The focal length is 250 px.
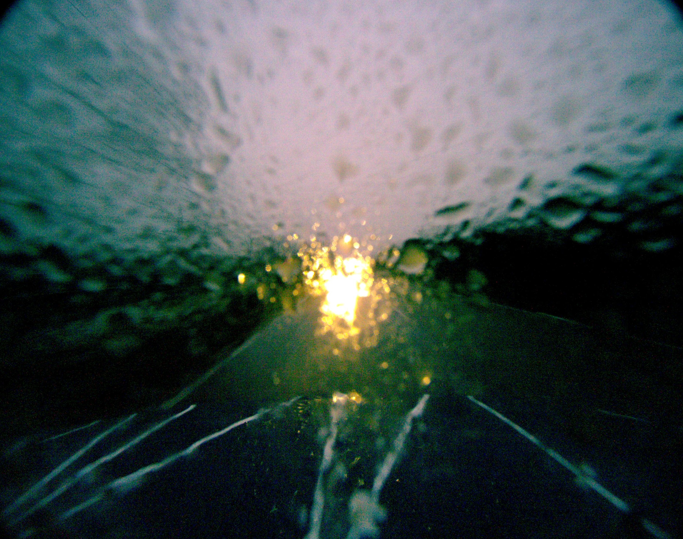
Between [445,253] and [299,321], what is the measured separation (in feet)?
75.0

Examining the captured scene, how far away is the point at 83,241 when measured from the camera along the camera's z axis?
10.3m

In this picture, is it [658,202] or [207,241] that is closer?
[658,202]

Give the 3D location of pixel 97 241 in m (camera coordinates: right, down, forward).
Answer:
(-9.91, -1.15, 10.25)

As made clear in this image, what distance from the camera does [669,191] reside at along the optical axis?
8.47 metres

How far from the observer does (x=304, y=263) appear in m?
47.4

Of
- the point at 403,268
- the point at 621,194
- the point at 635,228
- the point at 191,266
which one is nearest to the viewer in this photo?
the point at 635,228

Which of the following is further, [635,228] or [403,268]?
[403,268]

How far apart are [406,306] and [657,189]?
9.55 metres

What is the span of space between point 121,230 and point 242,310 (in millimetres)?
7470

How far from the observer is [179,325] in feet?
53.7

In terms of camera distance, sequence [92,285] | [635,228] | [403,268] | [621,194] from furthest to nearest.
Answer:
[403,268] > [92,285] > [621,194] > [635,228]

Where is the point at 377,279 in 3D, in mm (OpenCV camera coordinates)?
(4643, 1273, 31272)

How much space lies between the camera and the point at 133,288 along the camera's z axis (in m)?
25.1

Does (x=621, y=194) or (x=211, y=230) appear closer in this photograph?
(x=621, y=194)

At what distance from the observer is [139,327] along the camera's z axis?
1632cm

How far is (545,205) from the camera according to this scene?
558 inches

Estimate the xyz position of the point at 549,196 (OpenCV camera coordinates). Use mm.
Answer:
(11109, -3872, 13216)

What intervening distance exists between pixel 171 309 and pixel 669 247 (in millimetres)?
30829

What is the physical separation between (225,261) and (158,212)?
13.7ft

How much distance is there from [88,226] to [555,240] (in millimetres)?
20112

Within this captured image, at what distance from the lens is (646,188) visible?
9006 mm

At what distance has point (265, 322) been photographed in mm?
8229
